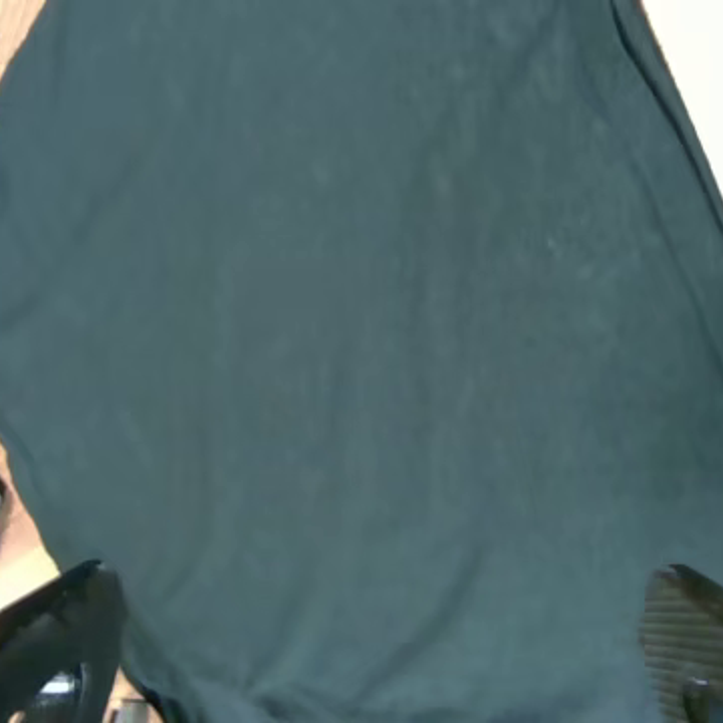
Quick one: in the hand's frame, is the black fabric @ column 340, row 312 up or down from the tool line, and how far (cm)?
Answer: down: 3.8
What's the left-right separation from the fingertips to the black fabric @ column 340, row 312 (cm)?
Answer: left: 2.1
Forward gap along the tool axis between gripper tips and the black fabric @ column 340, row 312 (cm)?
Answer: 22.1
